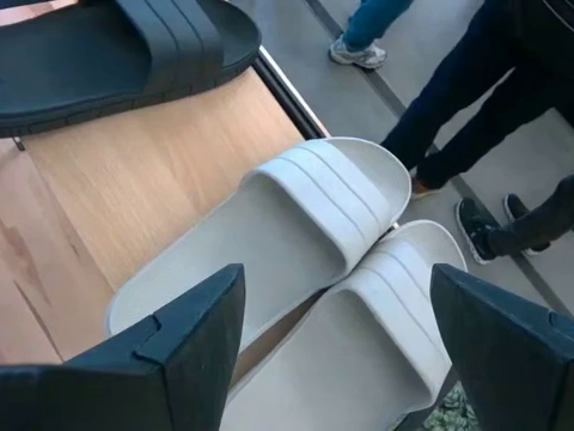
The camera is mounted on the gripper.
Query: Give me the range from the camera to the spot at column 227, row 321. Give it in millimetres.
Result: 89 millimetres.
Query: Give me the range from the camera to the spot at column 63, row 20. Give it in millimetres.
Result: 310 millimetres.
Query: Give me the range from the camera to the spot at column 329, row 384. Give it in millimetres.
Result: 250 millimetres.
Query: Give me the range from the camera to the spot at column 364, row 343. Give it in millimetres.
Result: 255 millimetres.
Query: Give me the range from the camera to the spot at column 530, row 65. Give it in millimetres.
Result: 990 millimetres.
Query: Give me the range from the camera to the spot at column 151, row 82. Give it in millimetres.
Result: 299 millimetres.
